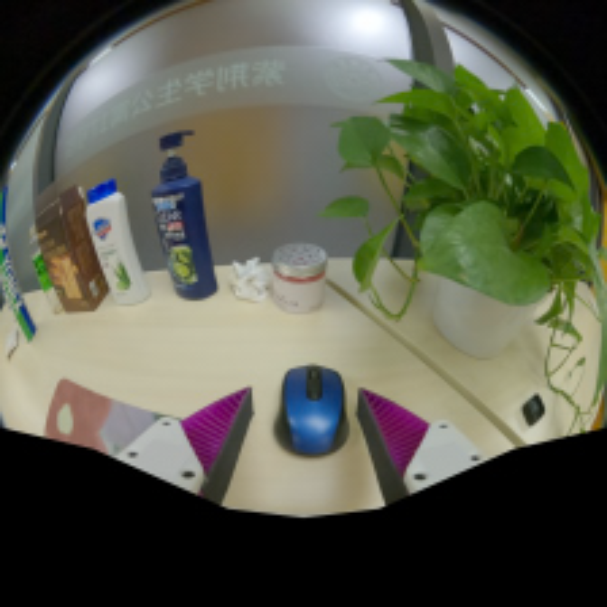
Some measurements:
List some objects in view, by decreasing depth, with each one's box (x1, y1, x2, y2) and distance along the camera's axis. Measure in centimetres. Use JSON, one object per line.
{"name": "crumpled white tissue", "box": [230, 257, 271, 304], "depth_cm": 32.4}
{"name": "white bottle", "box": [87, 179, 149, 304], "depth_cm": 29.5}
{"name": "glass jar", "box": [271, 244, 328, 314], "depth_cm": 27.3}
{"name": "dark blue pump bottle", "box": [152, 130, 217, 301], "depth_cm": 23.3}
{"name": "blue computer mouse", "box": [276, 366, 350, 455], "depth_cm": 16.5}

